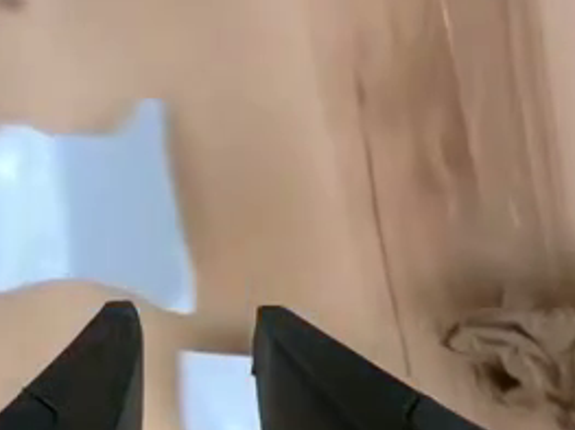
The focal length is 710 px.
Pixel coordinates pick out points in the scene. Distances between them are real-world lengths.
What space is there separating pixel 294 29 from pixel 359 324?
0.10m

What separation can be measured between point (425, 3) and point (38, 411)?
212 mm

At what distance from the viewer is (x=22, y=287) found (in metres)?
0.24

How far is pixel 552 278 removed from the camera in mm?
255

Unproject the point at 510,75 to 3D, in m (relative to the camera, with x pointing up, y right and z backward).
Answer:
(0.046, 0.071, -0.250)

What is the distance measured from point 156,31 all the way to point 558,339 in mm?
160

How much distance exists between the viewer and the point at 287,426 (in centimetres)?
9.0

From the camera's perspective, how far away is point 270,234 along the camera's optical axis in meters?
0.24

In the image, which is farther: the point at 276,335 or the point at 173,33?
the point at 173,33

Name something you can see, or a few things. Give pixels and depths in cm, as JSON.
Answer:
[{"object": "crumpled tan-brown paper wad", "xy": [567, 343], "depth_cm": 23.4}]

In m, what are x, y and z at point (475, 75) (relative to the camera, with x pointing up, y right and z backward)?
(0.046, 0.060, -0.249)

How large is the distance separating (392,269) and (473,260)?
2.6 cm

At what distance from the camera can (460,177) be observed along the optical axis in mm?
250

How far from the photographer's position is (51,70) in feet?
0.77

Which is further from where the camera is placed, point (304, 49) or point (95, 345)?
point (304, 49)

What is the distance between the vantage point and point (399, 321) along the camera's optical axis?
0.822 ft

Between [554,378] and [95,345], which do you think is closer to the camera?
[95,345]

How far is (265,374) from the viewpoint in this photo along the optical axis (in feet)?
0.32
